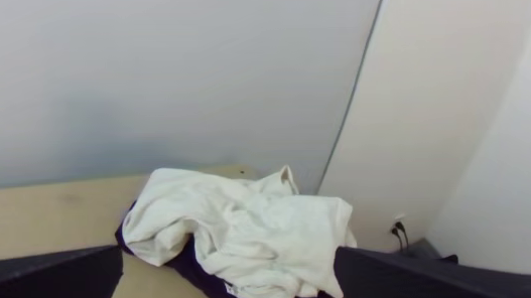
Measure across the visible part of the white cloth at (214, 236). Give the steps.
Physical span ≈ 26.7 cm
Endpoints: (124, 239), (351, 234)
Span in the image = √((351 − 124)² + (239 − 234)²) = 227 px
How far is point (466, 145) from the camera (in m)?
1.181
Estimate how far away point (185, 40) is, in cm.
52.1
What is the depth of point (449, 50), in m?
0.787
